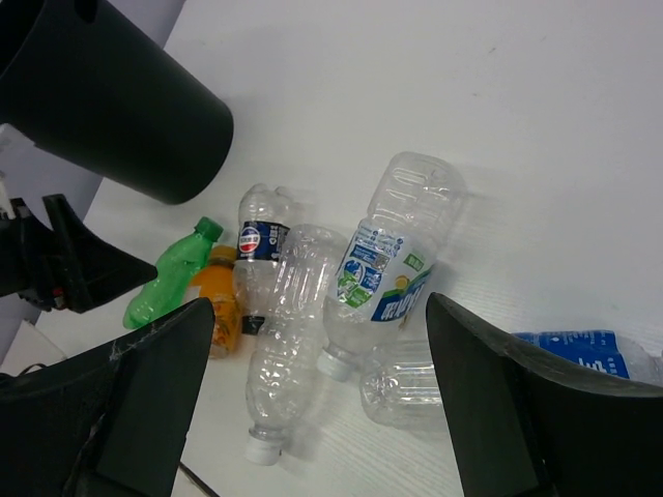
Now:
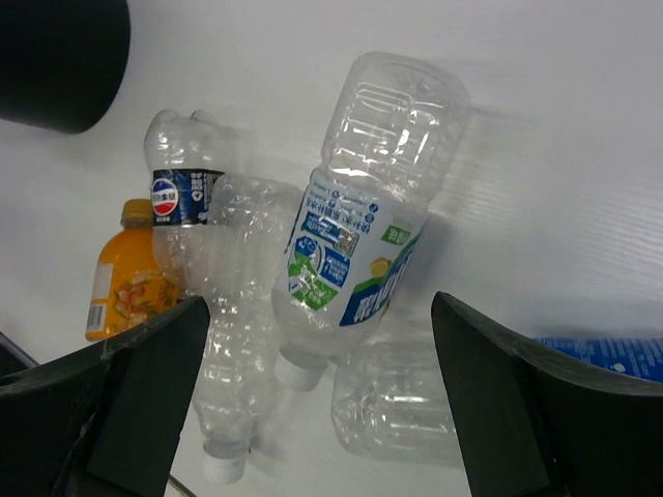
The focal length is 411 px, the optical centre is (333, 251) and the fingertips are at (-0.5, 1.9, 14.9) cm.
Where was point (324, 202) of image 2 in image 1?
[367, 238]
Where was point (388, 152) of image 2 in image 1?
[412, 209]
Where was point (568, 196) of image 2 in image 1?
[532, 249]
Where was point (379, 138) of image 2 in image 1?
[407, 200]
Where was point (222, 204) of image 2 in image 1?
[294, 242]
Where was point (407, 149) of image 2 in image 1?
[424, 209]
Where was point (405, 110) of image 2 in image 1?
[424, 186]
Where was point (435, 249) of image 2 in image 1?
[441, 285]
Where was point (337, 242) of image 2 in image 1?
[374, 263]
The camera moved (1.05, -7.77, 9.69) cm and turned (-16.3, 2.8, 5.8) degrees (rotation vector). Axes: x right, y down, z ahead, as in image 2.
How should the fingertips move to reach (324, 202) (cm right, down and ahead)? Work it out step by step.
In image 1: (367, 238)
Lens distortion: small
With the camera's turn undone = (367, 238) rotated by (16.3, -2.8, -5.8) degrees = (340, 114)
Shift in y = 114 − 202 = -88 px
Pixels from centre = 114 − 251 = -137 px
Depth = (focal length × move down − pixels from centre × move ahead) ÷ shift = (411 × (-7.77) − (-137) × 9.69) ÷ (-88) = (-3193.47 − (-1327.53)) ÷ (-88) = -1865.94 ÷ (-88) = 21.2 cm
Right of the camera = (x − centre x) × depth ÷ focal length = (324 − 333) × 21.2 ÷ 411 = -0.5 cm
Down from the camera = (y − centre y) × depth ÷ focal length = (202 − 251) × 21.2 ÷ 411 = -2.5 cm
From the fingertips = (right, down, depth) − fingertips = (-0.5, -2.5, 21.2) − (-0.5, 1.9, 14.9) = (0.0, -4.4, 6.3) cm
If I closed now, would that point be between the fingertips? no
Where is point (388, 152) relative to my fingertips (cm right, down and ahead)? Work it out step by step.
In image 1: (412, 209)
Lens distortion: small
With the camera's turn undone = (412, 209) rotated by (16.3, -2.8, -5.8) degrees = (385, 77)
Shift in y = 77 − 152 = -75 px
Pixels from centre = 77 − 251 = -174 px
Depth = (focal length × move down − pixels from centre × move ahead) ÷ shift = (411 × (-7.77) − (-174) × 9.69) ÷ (-75) = (-3193.47 − (-1686.06)) ÷ (-75) = -1507.41 ÷ (-75) = 20.1 cm
Right of the camera = (x − centre x) × depth ÷ focal length = (388 − 333) × 20.1 ÷ 411 = 2.7 cm
Down from the camera = (y − centre y) × depth ÷ focal length = (152 − 251) × 20.1 ÷ 411 = -4.8 cm
From the fingertips = (right, down, depth) − fingertips = (2.7, -4.8, 20.1) − (-0.5, 1.9, 14.9) = (3.2, -6.7, 5.2) cm
If I closed now, would that point be between the fingertips? no
